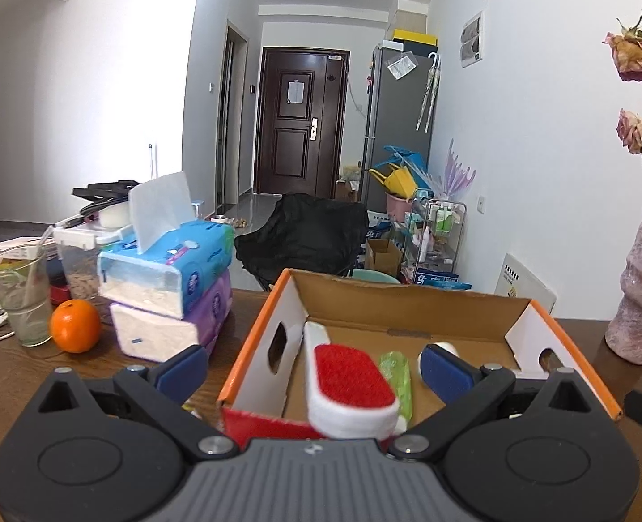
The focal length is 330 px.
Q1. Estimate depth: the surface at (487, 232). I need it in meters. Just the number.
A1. 1.58

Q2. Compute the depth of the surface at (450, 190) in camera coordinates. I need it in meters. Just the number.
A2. 2.14

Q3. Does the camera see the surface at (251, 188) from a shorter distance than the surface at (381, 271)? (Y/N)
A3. N

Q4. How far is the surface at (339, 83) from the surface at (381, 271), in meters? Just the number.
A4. 3.15

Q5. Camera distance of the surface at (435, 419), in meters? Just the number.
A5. 0.07

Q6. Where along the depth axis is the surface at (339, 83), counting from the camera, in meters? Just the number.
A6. 4.10

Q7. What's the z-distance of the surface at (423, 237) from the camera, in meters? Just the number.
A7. 1.93

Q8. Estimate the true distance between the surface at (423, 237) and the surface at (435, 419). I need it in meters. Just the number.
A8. 1.96

